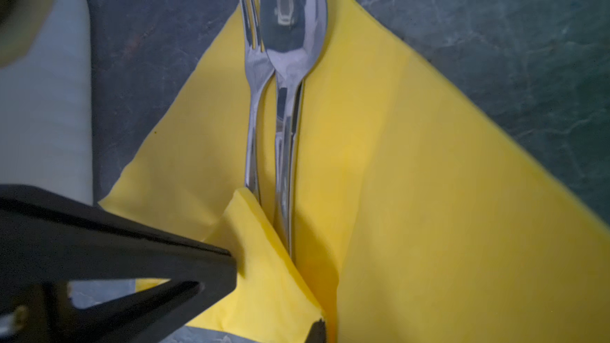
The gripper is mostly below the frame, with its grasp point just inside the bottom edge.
the spoon distance (gripper tips): 135 mm
fingertip-to-fork lateral offset: 38 mm left
measured depth of the fork: 125 mm
Up or down in image to aim the gripper at the fork: up
